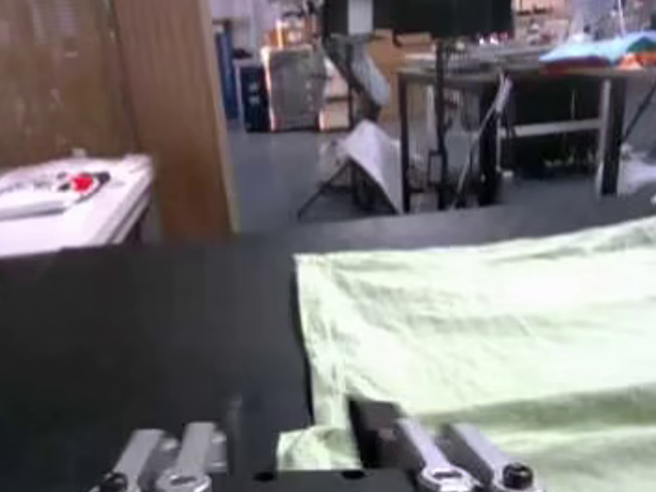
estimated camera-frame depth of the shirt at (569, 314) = 0.385 meters
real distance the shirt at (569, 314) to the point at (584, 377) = 0.070 meters
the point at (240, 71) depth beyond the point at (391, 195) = 3.562 meters
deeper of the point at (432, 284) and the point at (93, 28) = The point at (93, 28)
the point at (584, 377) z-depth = 0.322 meters
